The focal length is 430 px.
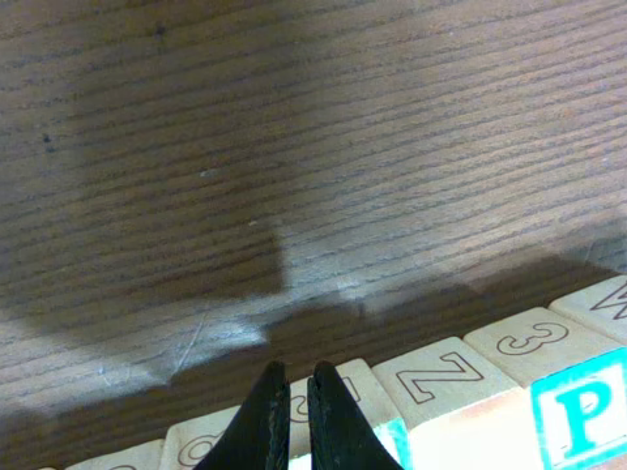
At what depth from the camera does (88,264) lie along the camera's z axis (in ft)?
0.349

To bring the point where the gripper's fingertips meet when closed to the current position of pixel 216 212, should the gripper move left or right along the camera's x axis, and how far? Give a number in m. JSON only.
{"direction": "left", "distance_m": 0.021}

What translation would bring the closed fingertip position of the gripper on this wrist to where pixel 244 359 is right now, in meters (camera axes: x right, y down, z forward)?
(-0.015, 0.001, 0.024)

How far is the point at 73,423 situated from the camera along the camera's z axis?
113 mm

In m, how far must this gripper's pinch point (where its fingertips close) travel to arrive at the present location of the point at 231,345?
0.029

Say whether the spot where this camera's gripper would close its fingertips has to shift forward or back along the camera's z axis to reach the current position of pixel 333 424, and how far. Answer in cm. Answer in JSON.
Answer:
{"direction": "back", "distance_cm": 2.7}

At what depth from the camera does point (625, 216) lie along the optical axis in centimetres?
13.5

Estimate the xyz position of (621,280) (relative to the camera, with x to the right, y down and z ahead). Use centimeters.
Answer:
(9.5, 1.4, 13.4)

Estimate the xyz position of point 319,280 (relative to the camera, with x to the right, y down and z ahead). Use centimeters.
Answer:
(0.1, 1.3, 11.9)

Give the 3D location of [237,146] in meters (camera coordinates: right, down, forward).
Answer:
(-0.020, -0.023, 0.109)

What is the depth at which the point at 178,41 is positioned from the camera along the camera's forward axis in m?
0.102

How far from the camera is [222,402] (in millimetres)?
120

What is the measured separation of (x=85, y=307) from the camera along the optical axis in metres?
0.108

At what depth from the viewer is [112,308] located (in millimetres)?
110

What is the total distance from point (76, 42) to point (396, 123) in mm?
82

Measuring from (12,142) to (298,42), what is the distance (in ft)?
0.243

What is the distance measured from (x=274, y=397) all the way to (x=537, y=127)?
0.105 m

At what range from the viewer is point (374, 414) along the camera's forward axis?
10.0 cm

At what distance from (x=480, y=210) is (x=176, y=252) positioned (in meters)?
0.086

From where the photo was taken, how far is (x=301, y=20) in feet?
0.350

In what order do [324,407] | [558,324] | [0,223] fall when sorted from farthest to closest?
[558,324] > [0,223] > [324,407]

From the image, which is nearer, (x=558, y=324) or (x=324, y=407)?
(x=324, y=407)

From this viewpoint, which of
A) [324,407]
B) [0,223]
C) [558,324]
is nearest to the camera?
[324,407]

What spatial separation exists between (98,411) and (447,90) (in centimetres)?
13.0

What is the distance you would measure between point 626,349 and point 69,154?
0.476 ft

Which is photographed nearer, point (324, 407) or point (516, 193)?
point (324, 407)

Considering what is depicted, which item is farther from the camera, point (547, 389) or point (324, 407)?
point (547, 389)
